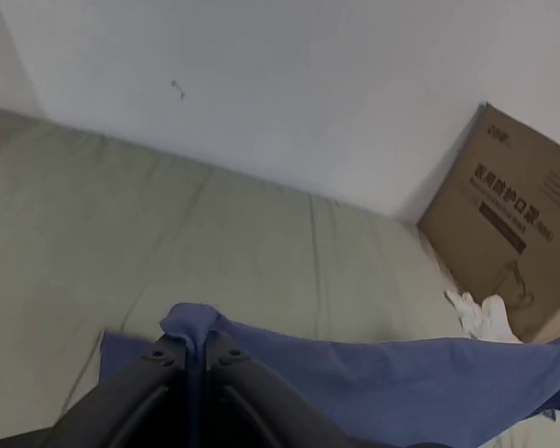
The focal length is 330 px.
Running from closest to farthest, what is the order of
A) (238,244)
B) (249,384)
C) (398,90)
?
(249,384) < (238,244) < (398,90)

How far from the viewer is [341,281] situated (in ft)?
2.18

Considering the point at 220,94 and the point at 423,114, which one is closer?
the point at 220,94

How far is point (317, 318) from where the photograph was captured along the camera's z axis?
1.785ft

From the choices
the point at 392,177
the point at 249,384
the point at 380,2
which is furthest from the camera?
the point at 392,177

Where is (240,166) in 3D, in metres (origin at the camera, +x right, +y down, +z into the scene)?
(-0.110, -0.162, 0.925)

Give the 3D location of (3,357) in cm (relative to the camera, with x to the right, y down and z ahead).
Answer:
(-28.3, 15.7, 24.9)

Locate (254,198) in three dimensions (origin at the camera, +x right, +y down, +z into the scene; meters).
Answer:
(-0.061, -0.061, 0.803)

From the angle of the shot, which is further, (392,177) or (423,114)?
(392,177)

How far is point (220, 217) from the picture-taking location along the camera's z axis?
0.67m

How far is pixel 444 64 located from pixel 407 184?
40.8cm

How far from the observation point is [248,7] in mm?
684

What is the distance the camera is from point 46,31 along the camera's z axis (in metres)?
0.59

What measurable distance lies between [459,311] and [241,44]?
2.836 ft

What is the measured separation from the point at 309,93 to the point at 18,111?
2.701 ft

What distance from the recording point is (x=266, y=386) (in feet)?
0.26

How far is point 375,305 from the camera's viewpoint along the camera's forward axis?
646 mm

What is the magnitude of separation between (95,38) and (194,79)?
0.28 meters

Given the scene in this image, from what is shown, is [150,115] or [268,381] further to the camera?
[150,115]

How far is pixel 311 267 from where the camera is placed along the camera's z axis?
662 millimetres

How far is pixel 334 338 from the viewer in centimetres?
52.5

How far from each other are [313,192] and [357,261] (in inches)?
11.87

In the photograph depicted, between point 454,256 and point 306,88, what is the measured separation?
27.31 inches
